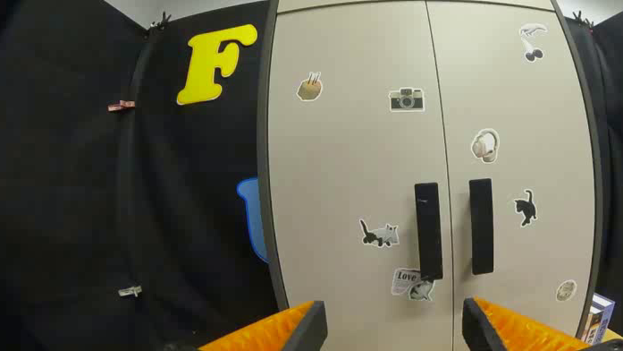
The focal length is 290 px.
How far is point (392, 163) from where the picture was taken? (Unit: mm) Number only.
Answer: 376
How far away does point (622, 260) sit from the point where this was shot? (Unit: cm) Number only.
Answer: 47.7
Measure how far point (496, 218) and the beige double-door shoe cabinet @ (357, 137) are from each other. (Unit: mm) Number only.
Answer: 237
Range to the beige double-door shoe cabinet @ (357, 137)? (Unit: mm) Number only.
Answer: 390
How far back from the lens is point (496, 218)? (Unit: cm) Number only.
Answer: 33.1
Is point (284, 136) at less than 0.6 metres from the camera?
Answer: Yep
